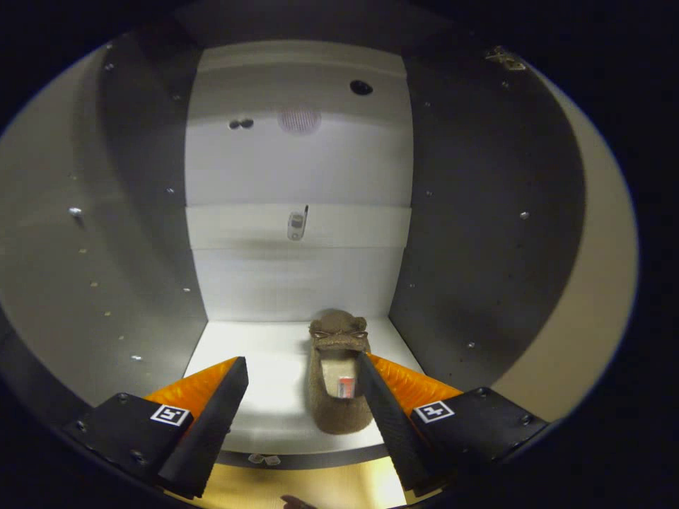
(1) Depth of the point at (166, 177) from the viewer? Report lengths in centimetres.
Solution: 21.1cm.
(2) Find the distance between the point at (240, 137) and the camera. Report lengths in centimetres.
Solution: 26.1cm.
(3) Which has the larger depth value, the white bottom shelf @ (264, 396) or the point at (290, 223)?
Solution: The point at (290, 223).
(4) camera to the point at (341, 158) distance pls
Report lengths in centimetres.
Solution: 30.1cm.
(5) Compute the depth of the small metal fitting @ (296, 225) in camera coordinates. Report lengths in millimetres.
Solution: 320mm.
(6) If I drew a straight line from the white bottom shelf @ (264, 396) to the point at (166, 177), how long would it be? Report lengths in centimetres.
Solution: 33.3cm.
